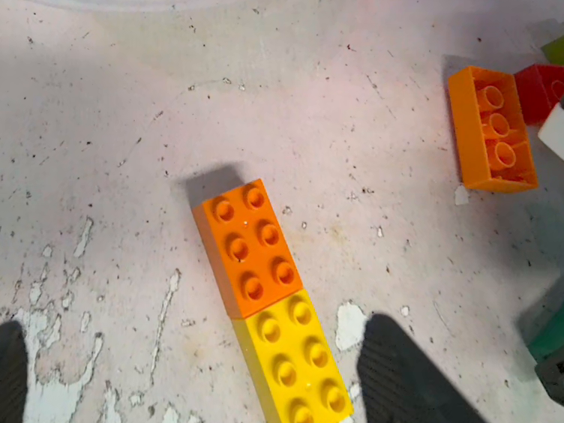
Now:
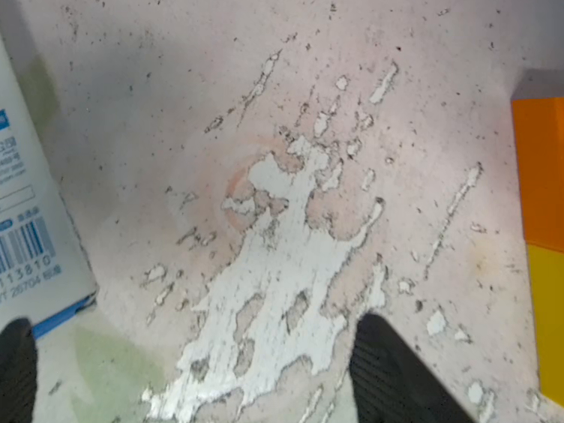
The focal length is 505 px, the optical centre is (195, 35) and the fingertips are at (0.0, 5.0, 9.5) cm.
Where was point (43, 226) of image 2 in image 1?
out of view
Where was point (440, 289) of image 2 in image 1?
[166, 388]
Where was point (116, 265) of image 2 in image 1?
out of view
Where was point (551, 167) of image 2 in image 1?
[218, 254]
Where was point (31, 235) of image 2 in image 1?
out of view
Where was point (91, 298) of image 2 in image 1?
out of view
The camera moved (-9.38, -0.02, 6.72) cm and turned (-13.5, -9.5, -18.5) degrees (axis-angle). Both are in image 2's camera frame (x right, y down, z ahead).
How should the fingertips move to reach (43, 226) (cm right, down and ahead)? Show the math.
Match in image 1: out of view, so can't triangulate
Estimated depth ≈ 13.5 cm
Right of the camera ≈ -4.0 cm
Down from the camera ≈ 4.7 cm
From the fingertips = (right, down, depth) − fingertips = (-4.0, 4.7, 13.5) − (0.0, 5.0, 9.5) = (-4.0, -0.3, 4.0) cm
Would closing now pinch that exact spot? no
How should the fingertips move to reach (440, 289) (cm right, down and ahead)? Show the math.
Match in image 1: (166, 388)
Lens distortion: small
Without the rotation = (166, 388) rotated by (13.5, 9.5, 18.5) degrees = (168, 222)
Parallax in x = 168 − 440 = -272 px
Pixels from centre = 168 − 195 = -27 px
Depth = (focal length × move right − pixels from centre × move ahead) ÷ parallax = (505 × (-9.38) − (-27) × 6.72) ÷ (-272) = (-4736.9 − (-181.44)) ÷ (-272) = -4555.46 ÷ (-272) = 16.7 cm
Right of the camera ≈ 8.2 cm
Down from the camera ≈ 7.9 cm
From the fingertips = (right, down, depth) − fingertips = (8.2, 7.9, 16.7) − (0.0, 5.0, 9.5) = (8.2, 2.9, 7.2) cm
Would closing now pinch that exact spot? no
